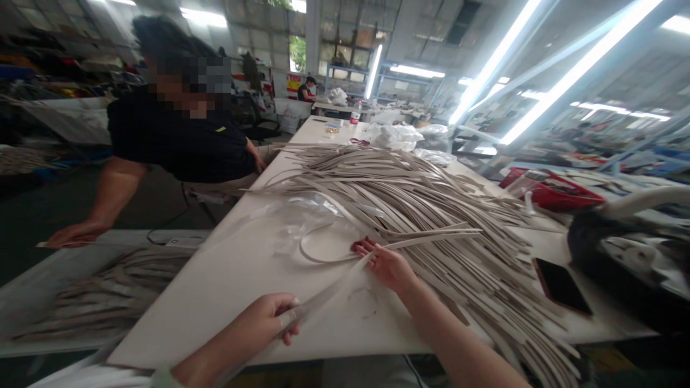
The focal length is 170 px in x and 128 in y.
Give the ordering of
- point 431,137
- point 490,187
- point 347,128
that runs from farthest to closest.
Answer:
point 347,128 → point 431,137 → point 490,187

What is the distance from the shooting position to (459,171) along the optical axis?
1.106 meters

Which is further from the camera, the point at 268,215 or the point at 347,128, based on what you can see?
the point at 347,128

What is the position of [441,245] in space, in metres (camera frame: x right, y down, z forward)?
(0.251, 0.175, 0.451)

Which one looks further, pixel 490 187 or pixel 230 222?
pixel 490 187

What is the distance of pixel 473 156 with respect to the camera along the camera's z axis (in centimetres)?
159.2

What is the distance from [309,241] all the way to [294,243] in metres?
0.038

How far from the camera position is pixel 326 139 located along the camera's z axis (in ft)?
4.170

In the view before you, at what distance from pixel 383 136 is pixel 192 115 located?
88.8 centimetres

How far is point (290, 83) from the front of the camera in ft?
20.277

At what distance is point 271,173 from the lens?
0.719 metres

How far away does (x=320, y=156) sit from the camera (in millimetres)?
938

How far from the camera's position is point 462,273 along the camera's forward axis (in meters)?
0.398

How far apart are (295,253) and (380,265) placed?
0.202 meters

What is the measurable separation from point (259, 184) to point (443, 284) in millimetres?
680

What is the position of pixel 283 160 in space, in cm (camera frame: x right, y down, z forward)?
(-32.2, -24.6, 86.3)

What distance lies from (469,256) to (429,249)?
0.102m

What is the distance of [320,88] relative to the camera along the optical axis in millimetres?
6637

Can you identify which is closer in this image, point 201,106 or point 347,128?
point 201,106

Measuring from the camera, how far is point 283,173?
642 mm

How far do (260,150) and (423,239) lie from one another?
1.143 metres

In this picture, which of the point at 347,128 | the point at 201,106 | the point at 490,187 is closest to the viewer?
the point at 201,106

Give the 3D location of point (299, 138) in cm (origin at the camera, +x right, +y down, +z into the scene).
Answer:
(-33.2, -54.3, 118.9)
